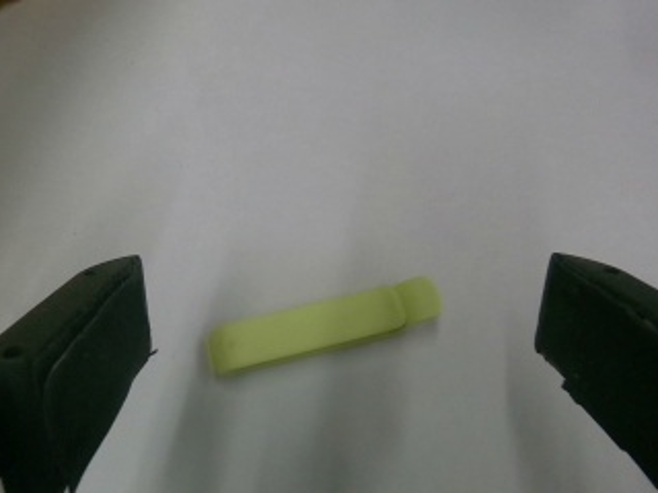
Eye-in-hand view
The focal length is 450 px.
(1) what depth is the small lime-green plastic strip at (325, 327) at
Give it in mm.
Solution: 131
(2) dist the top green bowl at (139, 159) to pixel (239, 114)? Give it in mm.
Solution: Not in the image
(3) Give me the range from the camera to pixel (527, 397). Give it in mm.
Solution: 142
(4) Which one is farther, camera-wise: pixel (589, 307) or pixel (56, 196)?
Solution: pixel (56, 196)
